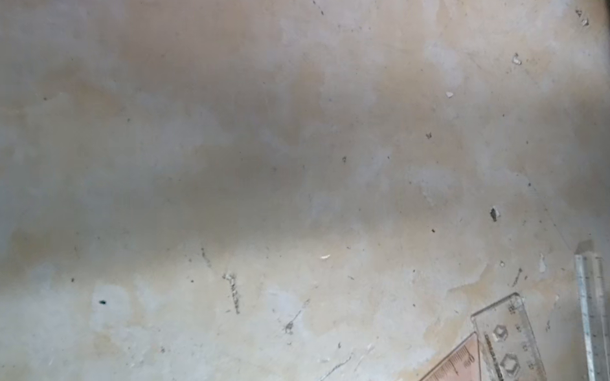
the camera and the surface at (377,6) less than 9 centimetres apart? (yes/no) no
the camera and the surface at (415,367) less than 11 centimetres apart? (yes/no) no
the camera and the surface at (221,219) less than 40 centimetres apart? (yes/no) yes
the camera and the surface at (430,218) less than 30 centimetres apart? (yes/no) yes
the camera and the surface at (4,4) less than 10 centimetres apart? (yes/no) no
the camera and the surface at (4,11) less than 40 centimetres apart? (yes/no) yes
